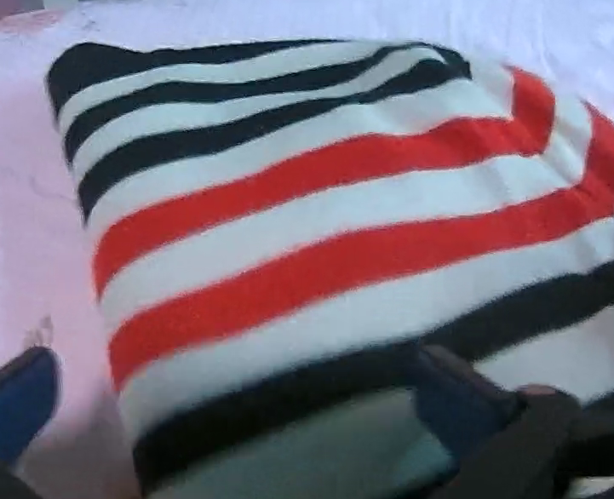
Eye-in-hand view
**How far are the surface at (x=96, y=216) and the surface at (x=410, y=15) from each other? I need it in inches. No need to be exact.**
~11 in

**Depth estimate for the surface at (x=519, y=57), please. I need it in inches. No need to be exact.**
Somewhere near 15 in.

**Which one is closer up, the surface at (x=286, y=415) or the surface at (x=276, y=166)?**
I'd say the surface at (x=286, y=415).

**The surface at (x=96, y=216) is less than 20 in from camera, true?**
yes

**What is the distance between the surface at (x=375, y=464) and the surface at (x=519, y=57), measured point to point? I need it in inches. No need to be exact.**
Roughly 12 in in a straight line.

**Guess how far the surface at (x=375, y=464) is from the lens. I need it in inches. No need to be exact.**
Its depth is about 6 in.

